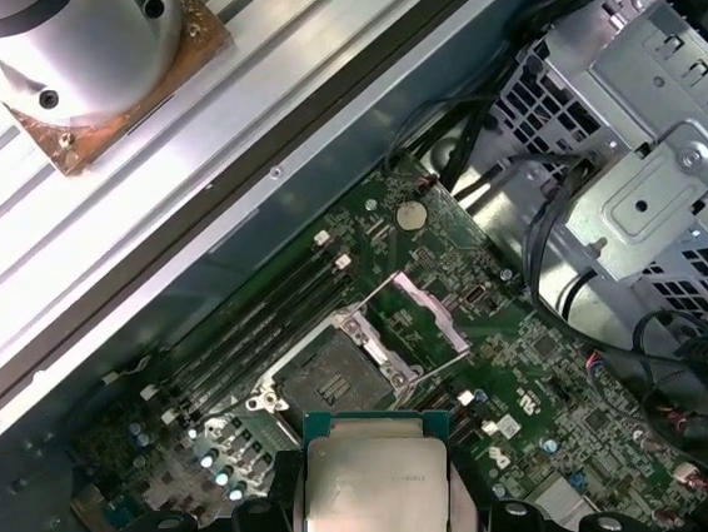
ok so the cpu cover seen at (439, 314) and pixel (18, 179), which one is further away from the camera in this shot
pixel (18, 179)
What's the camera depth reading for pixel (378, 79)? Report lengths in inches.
7.3 inches
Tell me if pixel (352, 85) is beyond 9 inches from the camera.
no
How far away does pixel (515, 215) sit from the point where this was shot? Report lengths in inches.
13.7 inches
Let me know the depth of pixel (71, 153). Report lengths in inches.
13.7 inches
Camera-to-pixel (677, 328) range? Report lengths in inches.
13.5 inches
